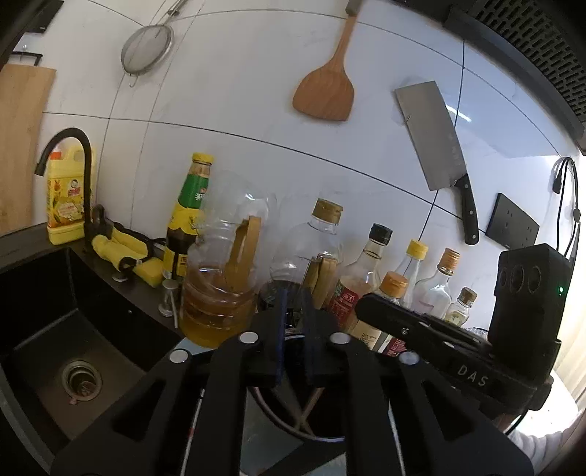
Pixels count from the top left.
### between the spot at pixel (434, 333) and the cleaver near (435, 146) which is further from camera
The cleaver near (435, 146).

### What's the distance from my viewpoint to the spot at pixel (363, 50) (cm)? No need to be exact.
28cm.

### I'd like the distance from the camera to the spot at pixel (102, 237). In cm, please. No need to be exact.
39cm.

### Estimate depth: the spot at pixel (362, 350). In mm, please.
70mm.

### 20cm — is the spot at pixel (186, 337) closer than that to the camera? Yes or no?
No.

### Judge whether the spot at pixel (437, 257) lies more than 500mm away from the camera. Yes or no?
No.

